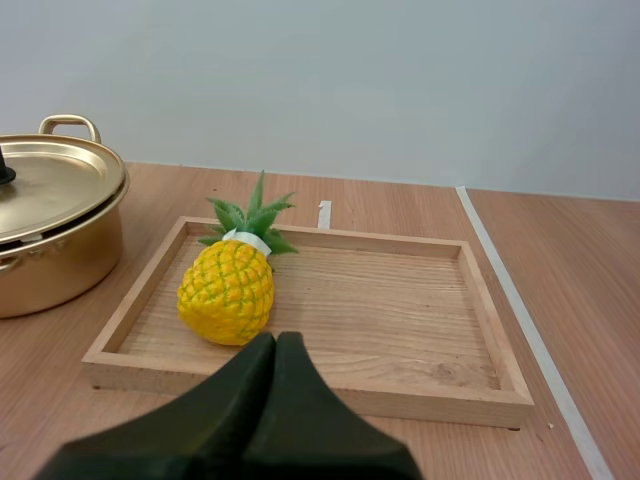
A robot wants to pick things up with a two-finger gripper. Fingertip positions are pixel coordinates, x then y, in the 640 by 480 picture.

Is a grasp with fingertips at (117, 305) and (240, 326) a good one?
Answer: No

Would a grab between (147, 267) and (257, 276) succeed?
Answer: No

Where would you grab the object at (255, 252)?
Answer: [[161, 308], [289, 290]]

